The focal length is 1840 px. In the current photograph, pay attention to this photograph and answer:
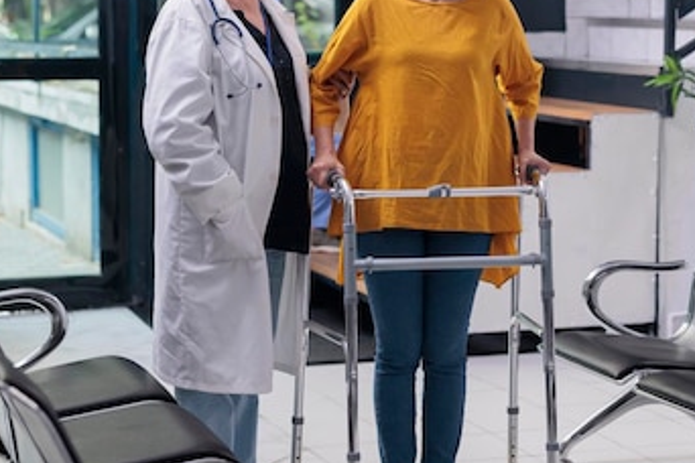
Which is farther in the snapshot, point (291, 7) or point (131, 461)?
point (291, 7)

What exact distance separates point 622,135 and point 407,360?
2.65 meters

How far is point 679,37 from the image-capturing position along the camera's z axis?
7459 millimetres

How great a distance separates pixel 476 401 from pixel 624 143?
131 cm

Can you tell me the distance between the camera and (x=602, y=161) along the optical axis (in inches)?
271

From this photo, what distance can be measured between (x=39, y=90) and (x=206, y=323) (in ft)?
12.0

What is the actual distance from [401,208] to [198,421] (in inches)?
29.0

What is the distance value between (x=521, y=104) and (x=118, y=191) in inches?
136

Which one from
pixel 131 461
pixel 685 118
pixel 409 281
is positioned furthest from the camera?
pixel 685 118

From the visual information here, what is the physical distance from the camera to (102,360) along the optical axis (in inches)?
185

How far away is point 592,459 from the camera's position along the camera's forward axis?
538 centimetres

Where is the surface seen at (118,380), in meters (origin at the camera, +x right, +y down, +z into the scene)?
(-0.55, 0.36, 4.46)

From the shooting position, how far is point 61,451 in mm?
2880

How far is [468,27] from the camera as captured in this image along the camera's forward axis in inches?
174

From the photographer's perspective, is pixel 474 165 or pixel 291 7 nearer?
pixel 474 165

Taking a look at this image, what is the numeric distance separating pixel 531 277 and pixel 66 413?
2849 mm

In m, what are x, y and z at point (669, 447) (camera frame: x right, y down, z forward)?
(0.95, 0.64, 5.52)

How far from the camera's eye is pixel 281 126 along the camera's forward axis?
432 cm

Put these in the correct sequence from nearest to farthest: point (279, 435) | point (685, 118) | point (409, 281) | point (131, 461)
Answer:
1. point (131, 461)
2. point (409, 281)
3. point (279, 435)
4. point (685, 118)

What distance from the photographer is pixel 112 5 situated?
7688mm

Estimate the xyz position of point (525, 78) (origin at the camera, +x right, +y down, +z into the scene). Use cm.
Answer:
(44, -38, 461)

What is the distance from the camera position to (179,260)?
424 centimetres

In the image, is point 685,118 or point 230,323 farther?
point 685,118
